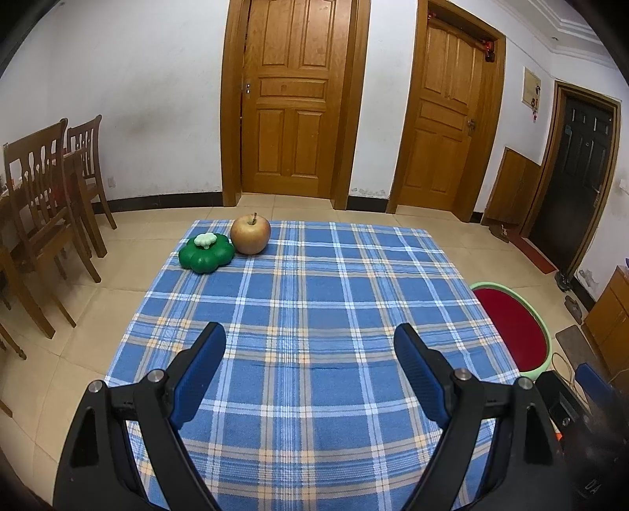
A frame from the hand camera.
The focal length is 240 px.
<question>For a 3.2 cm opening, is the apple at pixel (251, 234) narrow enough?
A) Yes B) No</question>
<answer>B) No</answer>
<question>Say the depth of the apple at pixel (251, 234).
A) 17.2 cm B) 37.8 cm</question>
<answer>B) 37.8 cm</answer>
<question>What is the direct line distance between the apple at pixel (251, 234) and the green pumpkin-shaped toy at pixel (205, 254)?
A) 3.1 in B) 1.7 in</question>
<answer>A) 3.1 in</answer>
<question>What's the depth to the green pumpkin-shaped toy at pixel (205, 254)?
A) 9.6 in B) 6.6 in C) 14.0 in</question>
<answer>C) 14.0 in</answer>
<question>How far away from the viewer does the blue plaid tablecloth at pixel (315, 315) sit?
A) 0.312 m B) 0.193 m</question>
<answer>A) 0.312 m</answer>
